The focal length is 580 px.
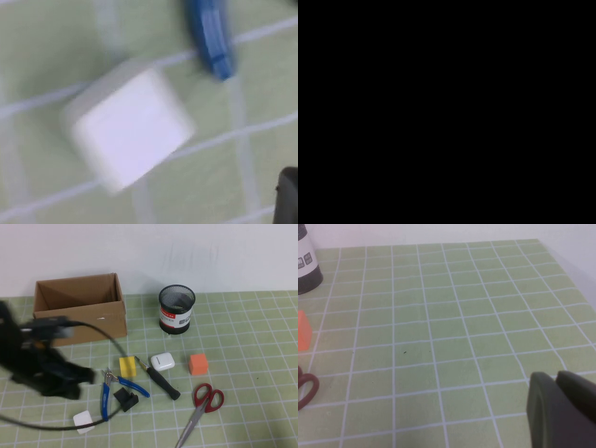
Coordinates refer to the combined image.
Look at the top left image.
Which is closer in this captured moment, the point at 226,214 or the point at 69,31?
the point at 69,31

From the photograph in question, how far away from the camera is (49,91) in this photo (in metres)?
0.23

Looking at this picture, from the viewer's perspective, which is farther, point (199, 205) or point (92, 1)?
point (199, 205)

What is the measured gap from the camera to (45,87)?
22.4 cm

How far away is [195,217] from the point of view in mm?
260

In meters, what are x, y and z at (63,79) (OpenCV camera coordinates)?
(-0.033, -0.013, 0.226)

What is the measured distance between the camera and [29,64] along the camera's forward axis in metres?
0.22

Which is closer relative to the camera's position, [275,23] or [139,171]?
[139,171]

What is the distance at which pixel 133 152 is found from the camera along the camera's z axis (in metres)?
0.21

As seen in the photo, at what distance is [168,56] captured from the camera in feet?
0.78

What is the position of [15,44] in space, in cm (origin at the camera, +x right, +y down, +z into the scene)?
(-5.0, -2.5, 21.6)

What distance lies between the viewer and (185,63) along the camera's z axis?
24.2 centimetres

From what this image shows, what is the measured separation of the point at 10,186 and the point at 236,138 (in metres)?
0.10

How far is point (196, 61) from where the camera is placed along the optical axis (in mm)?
244
